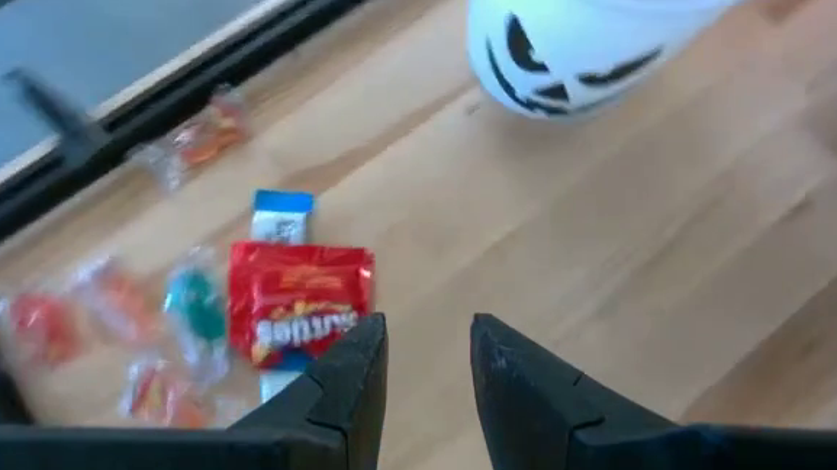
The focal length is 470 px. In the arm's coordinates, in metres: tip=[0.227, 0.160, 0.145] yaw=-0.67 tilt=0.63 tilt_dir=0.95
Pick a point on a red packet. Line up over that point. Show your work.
Red packet: pixel (302, 286)
Spot straight below the gripper: (418, 369)
Error right in the picture ≈ -0.063 m
Error up in the picture ≈ 0.043 m
Picture right, in the arm's axes = (cos(yaw), sin(yaw)) = (cos(-0.67), sin(-0.67)) = (0.784, -0.621)
Picture up, in the arm's axes = (-sin(yaw), cos(yaw)) = (0.621, 0.784)
Move = error right * picture right + error up * picture up = -0.063 * (0.784, -0.621) + 0.043 * (0.621, 0.784) = (-0.023, 0.073) m
Target = tip + move = (0.227, 0.160) + (-0.023, 0.073) = (0.204, 0.233) m
Distance to move = sqrt((-0.023)^2 + 0.073^2) = 0.077 m
Lined up before moving (within 0.02 m)? 0.077 >= 0.02, so no
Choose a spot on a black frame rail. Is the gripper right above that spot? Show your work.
Black frame rail: pixel (89, 153)
Spot straight below the gripper: (418, 369)
Error right in the picture ≈ -0.190 m
Error up in the picture ≈ 0.120 m
Picture right, in the arm's axes = (cos(yaw), sin(yaw)) = (cos(-0.67), sin(-0.67)) = (0.784, -0.621)
Picture up, in the arm's axes = (-sin(yaw), cos(yaw)) = (0.621, 0.784)
Move = error right * picture right + error up * picture up = -0.190 * (0.784, -0.621) + 0.120 * (0.621, 0.784) = (-0.074, 0.212) m
Target = tip + move = (0.227, 0.160) + (-0.074, 0.212) = (0.153, 0.372) m
Distance to move = sqrt((-0.074)^2 + 0.212^2) = 0.225 m
Lined up (within 0.02 m)? 0.225 >= 0.02, so no
